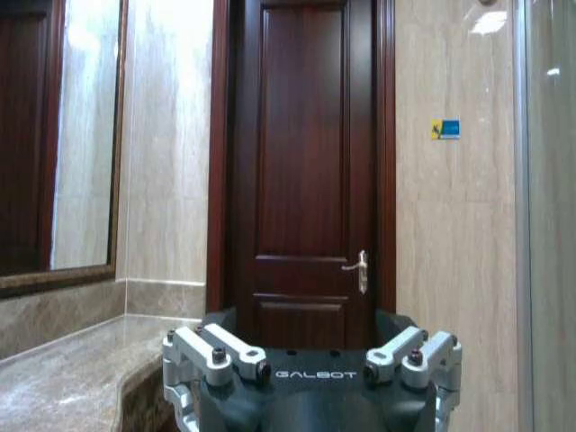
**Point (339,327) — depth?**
Its depth is about 137 centimetres.

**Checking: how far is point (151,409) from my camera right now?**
Approximately 91 centimetres.

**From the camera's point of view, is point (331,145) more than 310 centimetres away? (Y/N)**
N

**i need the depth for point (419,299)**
Its depth is about 127 centimetres.

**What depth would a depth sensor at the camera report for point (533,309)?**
Around 121 centimetres.

